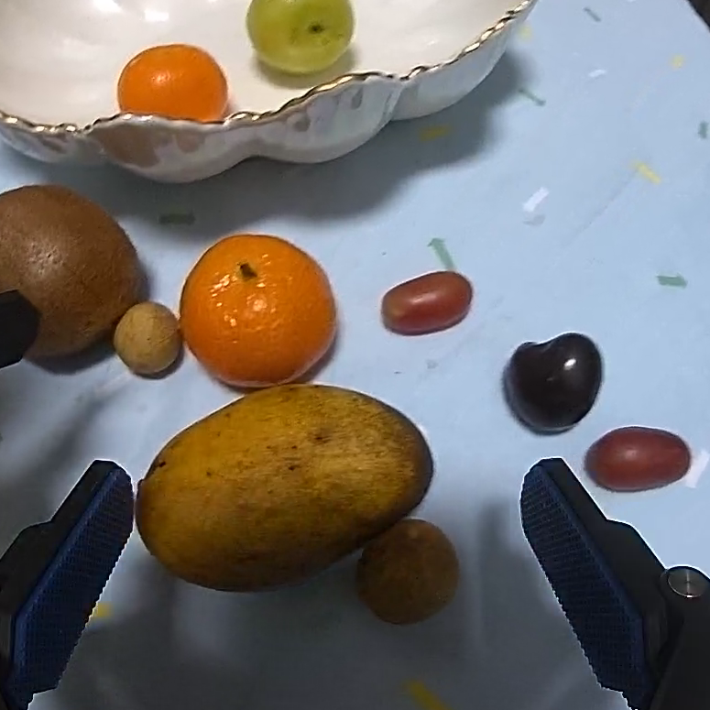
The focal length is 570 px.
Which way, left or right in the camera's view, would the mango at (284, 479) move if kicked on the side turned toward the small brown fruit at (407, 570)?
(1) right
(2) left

2

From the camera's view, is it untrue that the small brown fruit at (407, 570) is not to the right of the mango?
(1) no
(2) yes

2

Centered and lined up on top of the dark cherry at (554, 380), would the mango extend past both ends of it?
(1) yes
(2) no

1

